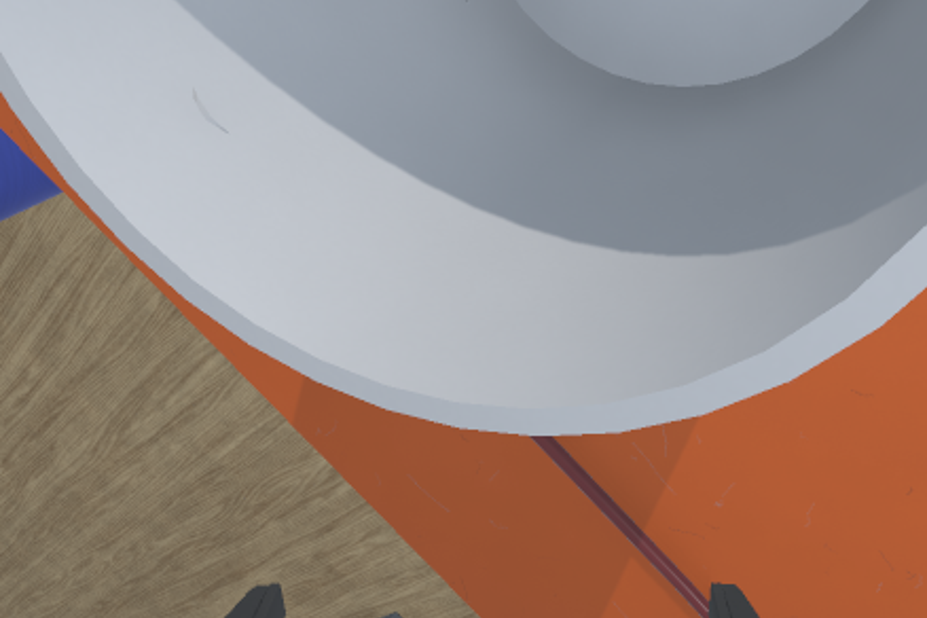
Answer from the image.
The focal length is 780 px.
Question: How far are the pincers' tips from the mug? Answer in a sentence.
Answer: Distance is 7.7 centimeters.

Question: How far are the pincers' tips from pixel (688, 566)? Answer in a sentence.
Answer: Distance is 11.9 centimeters.

